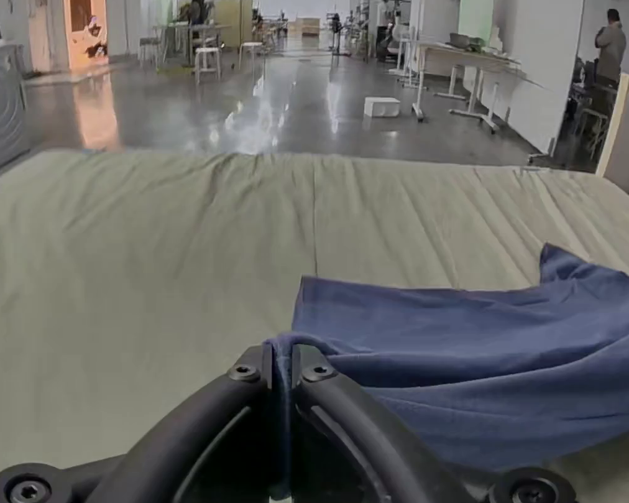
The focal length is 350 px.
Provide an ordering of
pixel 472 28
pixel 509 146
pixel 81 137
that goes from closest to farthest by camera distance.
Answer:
pixel 81 137, pixel 509 146, pixel 472 28

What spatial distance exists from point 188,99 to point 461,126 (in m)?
2.914

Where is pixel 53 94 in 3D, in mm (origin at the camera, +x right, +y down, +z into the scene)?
(-3745, -2138, 3771)

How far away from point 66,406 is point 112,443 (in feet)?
0.245

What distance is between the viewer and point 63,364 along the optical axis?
0.351 metres

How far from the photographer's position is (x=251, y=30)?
219.54 inches

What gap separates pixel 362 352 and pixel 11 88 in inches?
105.25

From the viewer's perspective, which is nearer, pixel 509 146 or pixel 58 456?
pixel 58 456

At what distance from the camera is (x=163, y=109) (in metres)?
3.130

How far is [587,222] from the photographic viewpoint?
0.732 meters

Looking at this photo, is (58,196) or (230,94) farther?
(230,94)

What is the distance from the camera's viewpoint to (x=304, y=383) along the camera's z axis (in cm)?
8.9

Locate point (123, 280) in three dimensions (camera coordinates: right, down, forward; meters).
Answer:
(-0.286, 0.052, 0.486)

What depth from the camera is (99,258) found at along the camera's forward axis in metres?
0.517

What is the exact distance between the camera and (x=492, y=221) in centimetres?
71.6

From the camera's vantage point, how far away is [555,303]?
0.489 metres

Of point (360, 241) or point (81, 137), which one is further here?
point (81, 137)

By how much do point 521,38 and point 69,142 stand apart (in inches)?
168.06

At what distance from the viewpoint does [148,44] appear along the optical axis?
15.930 feet

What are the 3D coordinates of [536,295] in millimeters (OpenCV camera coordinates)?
(360, 83, 510)

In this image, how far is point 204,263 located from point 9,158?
2.361 meters

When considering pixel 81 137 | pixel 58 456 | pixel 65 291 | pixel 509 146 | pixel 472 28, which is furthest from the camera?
pixel 472 28

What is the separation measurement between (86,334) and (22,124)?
97.05 inches
